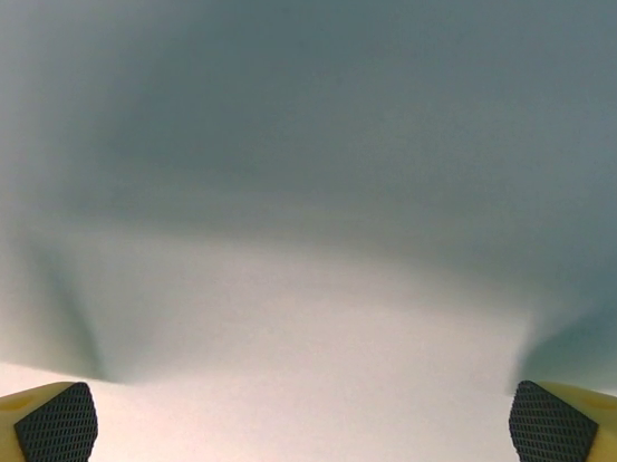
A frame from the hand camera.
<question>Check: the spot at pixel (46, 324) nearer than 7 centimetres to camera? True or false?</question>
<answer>false</answer>
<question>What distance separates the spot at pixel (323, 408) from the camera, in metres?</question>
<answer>The spot at pixel (323, 408) sits about 0.102 metres away.</answer>
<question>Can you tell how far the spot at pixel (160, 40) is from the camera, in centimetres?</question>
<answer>Maybe 6.8 centimetres.</answer>
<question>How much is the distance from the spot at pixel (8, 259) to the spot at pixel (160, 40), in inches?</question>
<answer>2.1 inches or so.</answer>
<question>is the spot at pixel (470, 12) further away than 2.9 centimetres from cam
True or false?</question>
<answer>true</answer>
